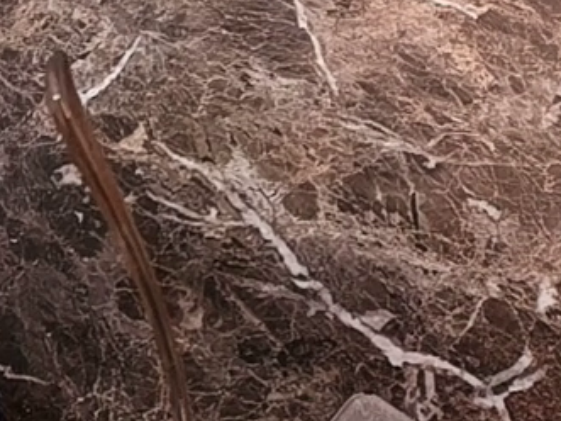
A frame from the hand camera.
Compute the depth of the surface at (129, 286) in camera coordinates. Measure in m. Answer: 0.245
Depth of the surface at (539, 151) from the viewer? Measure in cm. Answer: 25.2
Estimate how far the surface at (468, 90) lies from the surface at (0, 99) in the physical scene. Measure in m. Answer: 0.241
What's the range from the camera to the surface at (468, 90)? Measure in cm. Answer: 26.5
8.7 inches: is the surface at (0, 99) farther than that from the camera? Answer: yes
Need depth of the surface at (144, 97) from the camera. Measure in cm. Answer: 27.6
